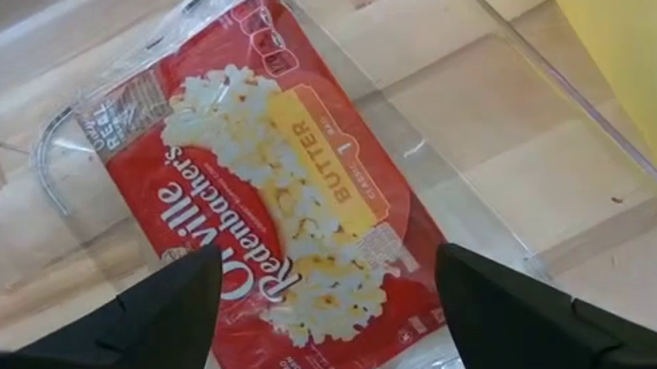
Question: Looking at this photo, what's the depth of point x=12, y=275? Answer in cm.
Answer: Looks like 18.8cm.

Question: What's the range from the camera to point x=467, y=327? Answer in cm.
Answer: Depth: 9.3cm.

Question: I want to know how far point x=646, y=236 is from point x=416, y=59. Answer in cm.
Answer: Looks like 12.3cm.

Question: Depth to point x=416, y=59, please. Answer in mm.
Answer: Maybe 201mm.

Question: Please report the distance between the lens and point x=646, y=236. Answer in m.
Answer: It's about 0.194m away.

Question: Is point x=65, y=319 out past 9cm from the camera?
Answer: Yes

